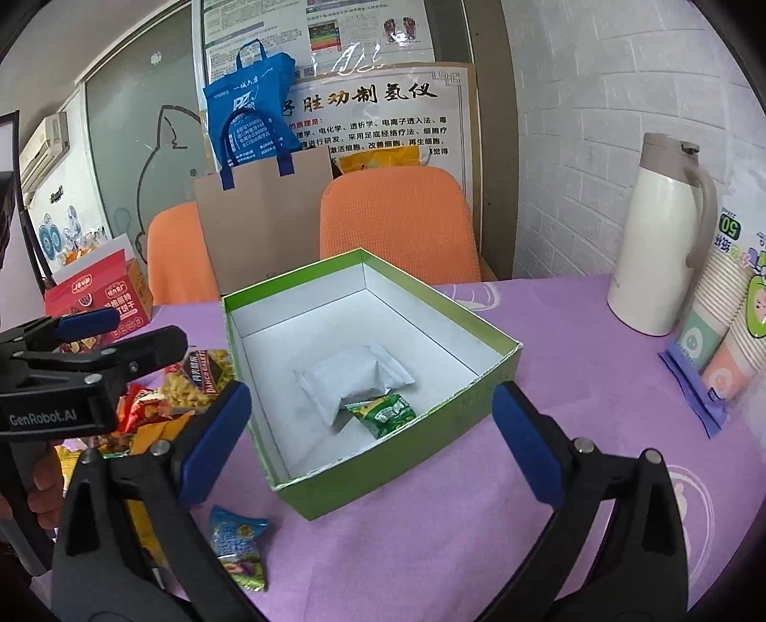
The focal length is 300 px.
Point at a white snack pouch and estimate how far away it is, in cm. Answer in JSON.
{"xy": [351, 377], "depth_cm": 24.6}
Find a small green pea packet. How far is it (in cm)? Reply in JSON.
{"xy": [383, 414], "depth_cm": 21.3}
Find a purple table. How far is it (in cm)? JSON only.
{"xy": [477, 510], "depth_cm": 16.0}
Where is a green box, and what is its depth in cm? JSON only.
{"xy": [498, 371], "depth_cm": 19.5}
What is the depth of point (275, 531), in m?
0.16
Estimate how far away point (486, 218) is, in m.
0.91
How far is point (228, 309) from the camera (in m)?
0.34
